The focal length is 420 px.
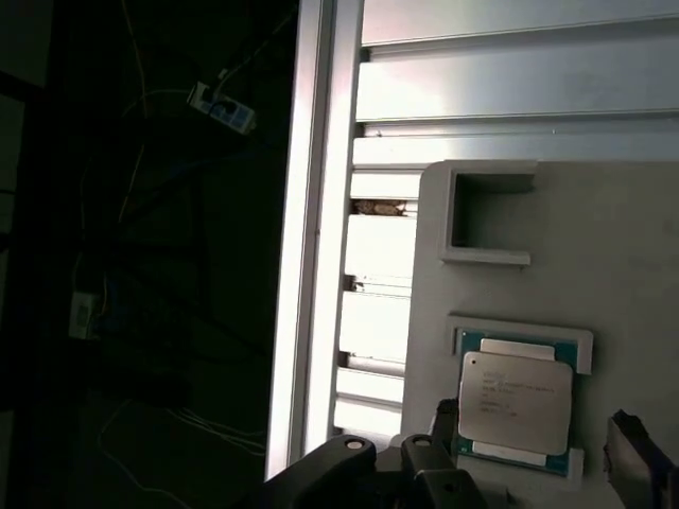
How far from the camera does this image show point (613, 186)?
0.506 feet

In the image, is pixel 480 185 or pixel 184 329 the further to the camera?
pixel 184 329

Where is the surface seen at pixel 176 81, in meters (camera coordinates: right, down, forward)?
(-0.457, -0.516, 1.185)

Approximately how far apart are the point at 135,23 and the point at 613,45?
1439 mm

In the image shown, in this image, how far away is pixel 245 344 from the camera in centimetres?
110.7

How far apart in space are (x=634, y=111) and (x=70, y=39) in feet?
5.343

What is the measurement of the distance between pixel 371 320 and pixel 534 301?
0.069 meters

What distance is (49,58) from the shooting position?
1.291 metres

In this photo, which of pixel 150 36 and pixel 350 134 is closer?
pixel 350 134

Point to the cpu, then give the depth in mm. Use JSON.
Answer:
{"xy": [517, 401], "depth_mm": 161}

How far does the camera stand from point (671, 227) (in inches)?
5.87

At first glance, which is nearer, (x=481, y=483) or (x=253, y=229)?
(x=481, y=483)

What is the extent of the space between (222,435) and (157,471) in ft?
0.846

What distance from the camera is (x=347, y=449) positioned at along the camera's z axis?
114 mm

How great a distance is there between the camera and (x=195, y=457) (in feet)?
3.787

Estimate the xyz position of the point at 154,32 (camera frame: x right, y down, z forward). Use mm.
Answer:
(-535, -674, 1217)

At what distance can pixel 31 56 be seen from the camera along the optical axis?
4.075ft

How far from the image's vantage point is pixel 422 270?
18.3 centimetres
